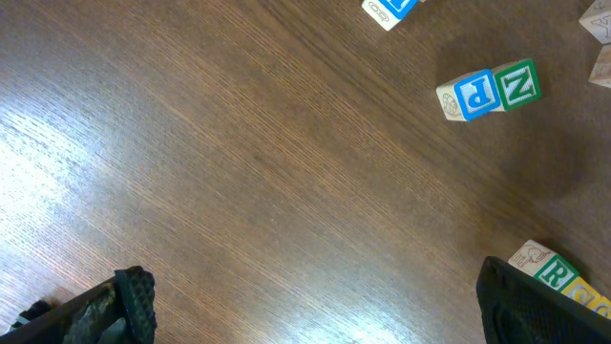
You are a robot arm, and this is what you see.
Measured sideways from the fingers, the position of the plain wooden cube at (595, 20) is 23.0cm right.
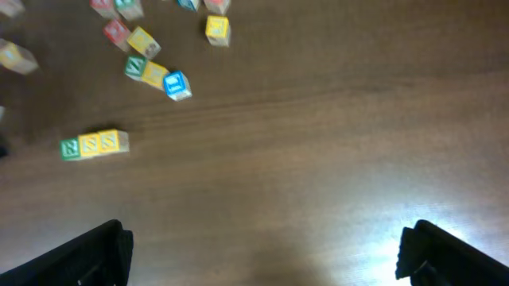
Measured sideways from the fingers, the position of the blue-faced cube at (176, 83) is 11.5cm left.
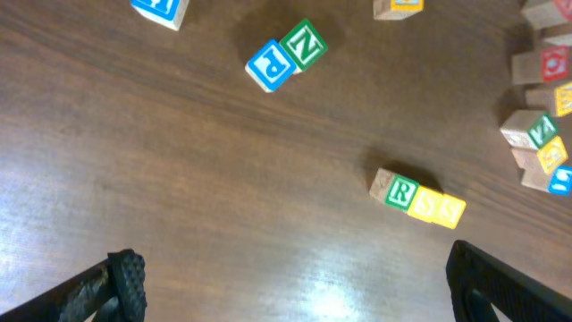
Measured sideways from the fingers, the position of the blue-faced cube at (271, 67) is 1.1cm left.
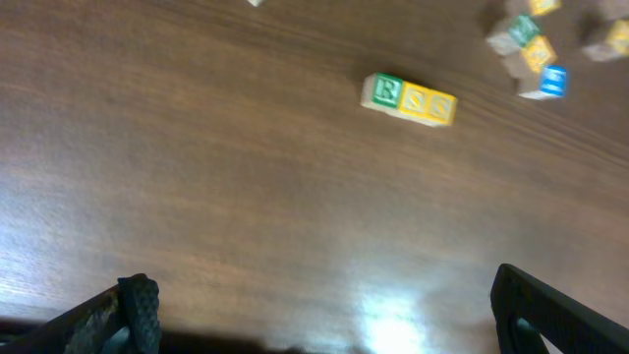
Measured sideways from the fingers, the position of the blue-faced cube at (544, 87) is 26.1cm right.
